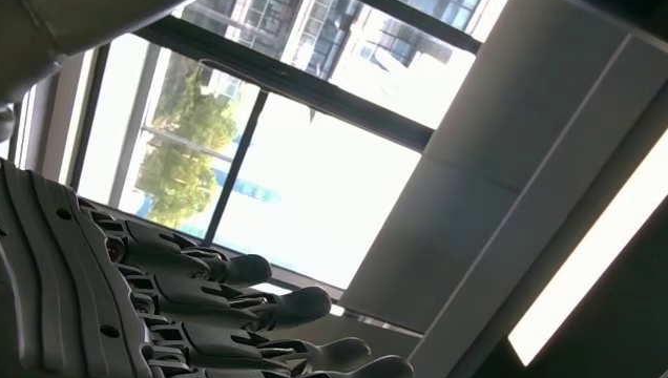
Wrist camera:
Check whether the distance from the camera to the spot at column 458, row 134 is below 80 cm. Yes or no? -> no
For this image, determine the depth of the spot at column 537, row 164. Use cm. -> 180.3 cm
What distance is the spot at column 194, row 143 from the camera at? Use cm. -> 202.8 cm
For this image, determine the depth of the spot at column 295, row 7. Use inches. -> 73.6 in
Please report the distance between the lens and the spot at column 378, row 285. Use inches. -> 78.0 in
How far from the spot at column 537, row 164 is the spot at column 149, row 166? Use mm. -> 1671 mm
